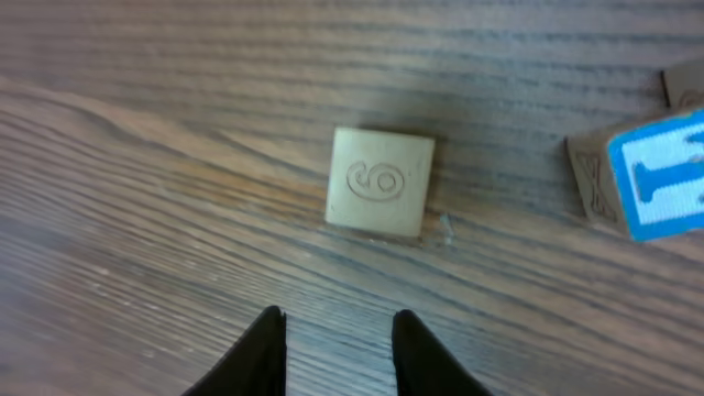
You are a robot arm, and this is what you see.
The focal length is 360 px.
Question: Is the fingertip distance to the pale cube near (380, 182) shorter than 20 mm?
Answer: No.

Question: Is the fingertip distance to the blue-lettered cube near (659, 177) shorter than 200 mm?
Answer: Yes.

